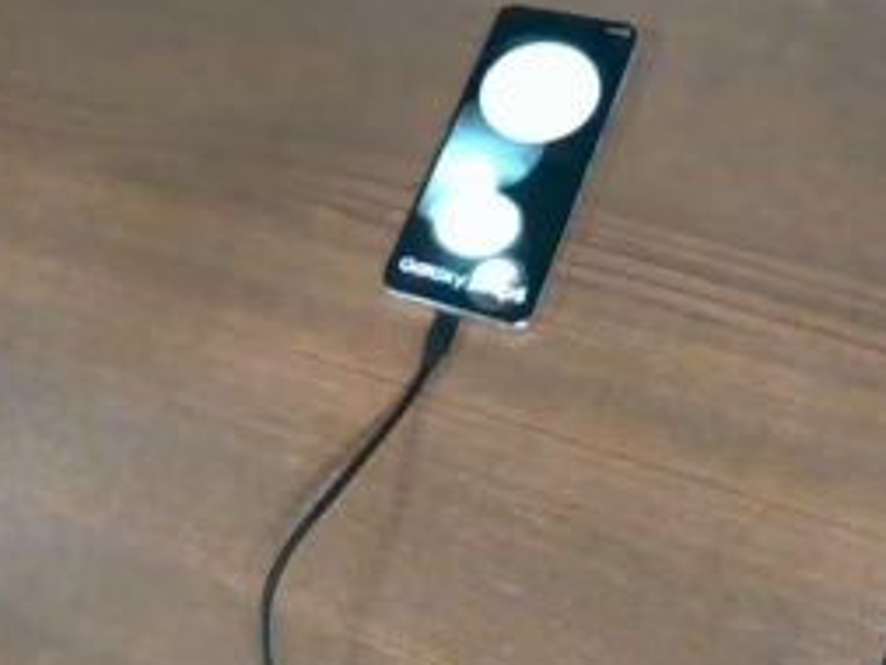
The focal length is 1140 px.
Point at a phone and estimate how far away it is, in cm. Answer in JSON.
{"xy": [481, 232], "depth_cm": 51.6}
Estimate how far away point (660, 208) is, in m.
0.506
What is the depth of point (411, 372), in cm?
49.8
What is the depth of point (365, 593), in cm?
45.7
